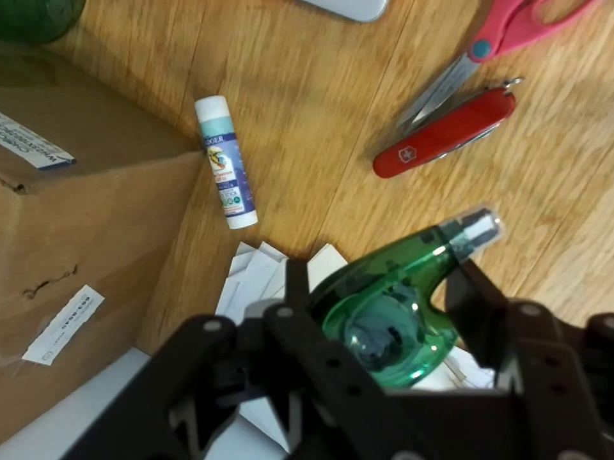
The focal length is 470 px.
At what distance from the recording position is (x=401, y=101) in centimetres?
30.1

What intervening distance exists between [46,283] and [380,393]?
22.5cm

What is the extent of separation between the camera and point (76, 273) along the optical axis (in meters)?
0.275

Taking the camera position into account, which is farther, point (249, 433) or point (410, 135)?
point (249, 433)

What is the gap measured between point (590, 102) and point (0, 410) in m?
0.395

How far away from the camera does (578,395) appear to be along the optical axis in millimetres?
88

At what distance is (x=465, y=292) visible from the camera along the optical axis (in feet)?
0.496

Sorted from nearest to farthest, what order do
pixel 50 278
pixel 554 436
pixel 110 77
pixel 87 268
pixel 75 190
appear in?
pixel 554 436 < pixel 75 190 < pixel 50 278 < pixel 87 268 < pixel 110 77

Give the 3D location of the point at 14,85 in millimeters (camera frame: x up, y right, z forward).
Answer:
(88, -179, 283)

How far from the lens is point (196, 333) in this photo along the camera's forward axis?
0.112m

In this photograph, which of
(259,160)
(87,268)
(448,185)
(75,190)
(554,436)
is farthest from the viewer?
(259,160)

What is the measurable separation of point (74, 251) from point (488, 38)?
260 millimetres

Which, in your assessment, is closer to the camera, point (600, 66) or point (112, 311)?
point (600, 66)

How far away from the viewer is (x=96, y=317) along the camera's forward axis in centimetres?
33.2

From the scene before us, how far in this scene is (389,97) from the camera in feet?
0.992

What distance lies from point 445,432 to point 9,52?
378mm

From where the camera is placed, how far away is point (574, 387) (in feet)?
0.294

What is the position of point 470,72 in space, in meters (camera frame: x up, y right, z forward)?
(0.092, 0.095, 0.276)

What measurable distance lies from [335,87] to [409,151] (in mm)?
68

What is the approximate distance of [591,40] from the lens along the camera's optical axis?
10.23 inches

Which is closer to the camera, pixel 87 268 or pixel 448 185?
pixel 87 268

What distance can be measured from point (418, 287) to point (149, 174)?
7.85 inches

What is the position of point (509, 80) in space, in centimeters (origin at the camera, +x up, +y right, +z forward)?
(8.7, 11.8, 27.8)
